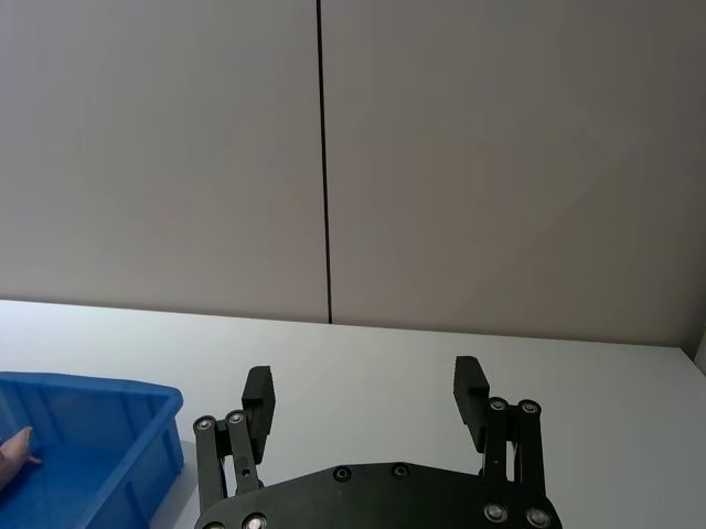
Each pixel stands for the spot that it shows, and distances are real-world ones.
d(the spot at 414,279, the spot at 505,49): 25.9 cm
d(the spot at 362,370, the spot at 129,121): 38.9 cm
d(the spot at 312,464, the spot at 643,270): 39.8 cm
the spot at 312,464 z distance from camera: 36.3 cm
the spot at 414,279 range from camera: 52.1 cm
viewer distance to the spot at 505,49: 40.4 cm
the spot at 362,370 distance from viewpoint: 47.3 cm
